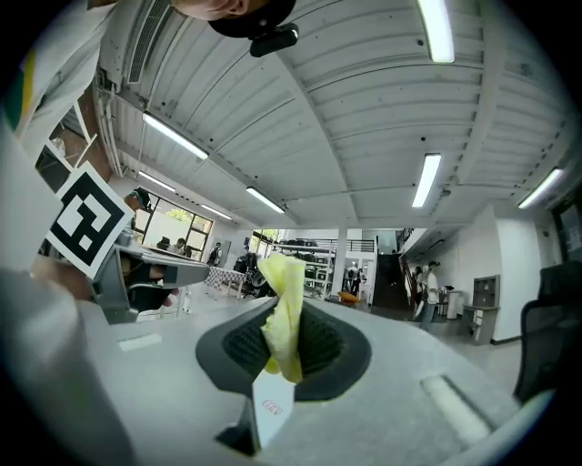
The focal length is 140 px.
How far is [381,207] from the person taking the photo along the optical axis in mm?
2853

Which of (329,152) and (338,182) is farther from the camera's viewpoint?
(338,182)

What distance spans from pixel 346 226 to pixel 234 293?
399.9 centimetres

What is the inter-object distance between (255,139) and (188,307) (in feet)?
10.18

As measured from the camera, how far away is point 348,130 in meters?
1.44

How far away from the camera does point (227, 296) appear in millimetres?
3521

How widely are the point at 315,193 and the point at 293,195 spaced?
54.9 cm

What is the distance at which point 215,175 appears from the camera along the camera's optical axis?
2910 millimetres

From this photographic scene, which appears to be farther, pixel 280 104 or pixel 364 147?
pixel 364 147

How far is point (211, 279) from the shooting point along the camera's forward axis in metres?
3.18

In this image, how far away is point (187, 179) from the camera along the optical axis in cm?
327.8

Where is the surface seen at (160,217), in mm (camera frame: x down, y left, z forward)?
(-446, 4844, 4140)

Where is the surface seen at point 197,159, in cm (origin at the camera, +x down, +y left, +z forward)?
(-147.9, 189.6, 242.6)

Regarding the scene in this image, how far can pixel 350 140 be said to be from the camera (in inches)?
61.65

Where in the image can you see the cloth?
[284, 313]

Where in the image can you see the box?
(271,407)

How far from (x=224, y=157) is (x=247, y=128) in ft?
3.06

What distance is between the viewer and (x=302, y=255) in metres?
3.86

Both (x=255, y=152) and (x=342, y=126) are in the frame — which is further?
(x=255, y=152)
